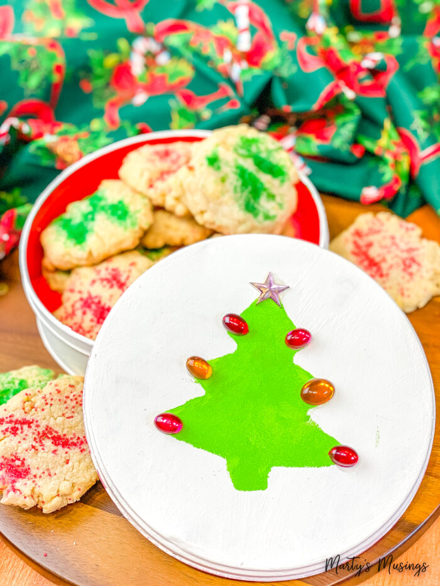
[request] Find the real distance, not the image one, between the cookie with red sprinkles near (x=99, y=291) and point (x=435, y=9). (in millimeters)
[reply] Close to 354 mm.
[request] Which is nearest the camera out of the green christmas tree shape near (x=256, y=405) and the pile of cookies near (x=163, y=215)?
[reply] The green christmas tree shape is closer to the camera.
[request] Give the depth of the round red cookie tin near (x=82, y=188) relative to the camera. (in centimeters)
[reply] That's 54.0 cm.
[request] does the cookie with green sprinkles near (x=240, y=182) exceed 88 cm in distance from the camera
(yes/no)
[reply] No
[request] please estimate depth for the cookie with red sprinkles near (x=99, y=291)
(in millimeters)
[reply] The camera is 484 mm from the cookie with red sprinkles near (x=99, y=291).
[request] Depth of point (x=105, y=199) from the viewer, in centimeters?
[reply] It's 50.5 cm away.
